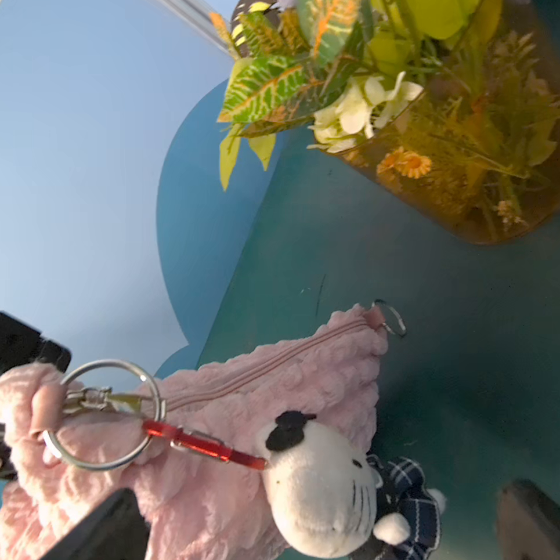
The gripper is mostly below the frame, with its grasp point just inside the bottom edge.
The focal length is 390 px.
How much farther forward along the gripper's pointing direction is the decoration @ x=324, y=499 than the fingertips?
roughly 1.9 inches
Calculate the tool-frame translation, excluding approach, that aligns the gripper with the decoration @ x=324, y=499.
right 0.2 inches; down 2.4 inches
